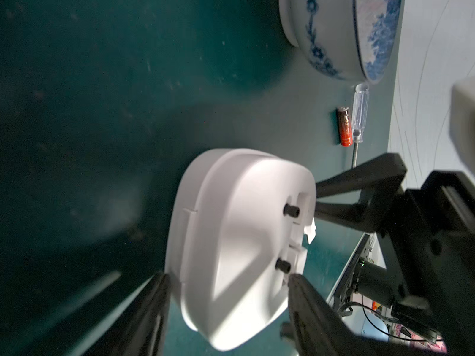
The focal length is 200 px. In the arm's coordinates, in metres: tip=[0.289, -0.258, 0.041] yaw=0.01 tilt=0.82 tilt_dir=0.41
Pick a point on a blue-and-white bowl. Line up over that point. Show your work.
Blue-and-white bowl: at (342, 32)
Where the gripper would land: (230, 285)
Offset right in the picture: about 0.058 m
Offset up in the picture: about 0.112 m
Picture right, in the arm's axes = (cos(yaw), sin(yaw)) = (cos(0.01), sin(0.01)) = (1.000, 0.010)
Picture up, in the arm's axes = (-sin(yaw), cos(yaw)) = (-0.010, 1.000)
Move = offset right * picture right + offset up * picture up = 0.058 * (1.000, 0.010) + 0.112 * (-0.010, 1.000) = (0.057, 0.113) m
Target = tip + move = (0.289, -0.258) + (0.057, 0.113) = (0.346, -0.145) m
Length of the move = sqrt(0.057^2 + 0.113^2) = 0.127 m
Lined up already (within 0.02 m)? 0.127 >= 0.02, so no
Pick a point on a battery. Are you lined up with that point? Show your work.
Battery: at (344, 120)
Where the gripper would land: (230, 285)
Offset right in the picture: about 0.211 m
Offset up in the picture: about 0.081 m
Picture right, in the arm's axes = (cos(yaw), sin(yaw)) = (cos(0.01), sin(0.01)) = (1.000, 0.010)
Picture up, in the arm's axes = (-sin(yaw), cos(yaw)) = (-0.010, 1.000)
Move = offset right * picture right + offset up * picture up = 0.211 * (1.000, 0.010) + 0.081 * (-0.010, 1.000) = (0.210, 0.083) m
Target = tip + move = (0.289, -0.258) + (0.210, 0.083) = (0.499, -0.175) m
Length of the move = sqrt(0.210^2 + 0.083^2) = 0.226 m
Lined up (within 0.02 m)? 0.226 >= 0.02, so no
